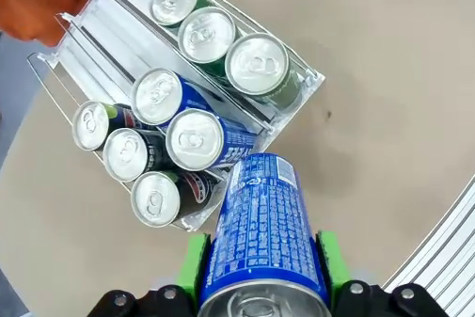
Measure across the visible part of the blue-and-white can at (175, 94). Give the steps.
Physical span: about 4.6 cm
Edge pixels: (159, 126), (184, 78)
Apparent span = sqrt((184 - 159)^2 + (126 - 78)^2) = 54 px
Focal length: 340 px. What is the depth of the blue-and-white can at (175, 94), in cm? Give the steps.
Depth = focal length * physical span / apparent span = 340 * 4.6 / 54 = 29.0 cm
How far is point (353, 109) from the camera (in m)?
0.391
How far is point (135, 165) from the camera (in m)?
0.305
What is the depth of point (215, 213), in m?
0.418
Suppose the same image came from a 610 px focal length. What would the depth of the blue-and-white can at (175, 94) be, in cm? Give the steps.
Depth = focal length * physical span / apparent span = 610 * 4.6 / 54 = 52.0 cm
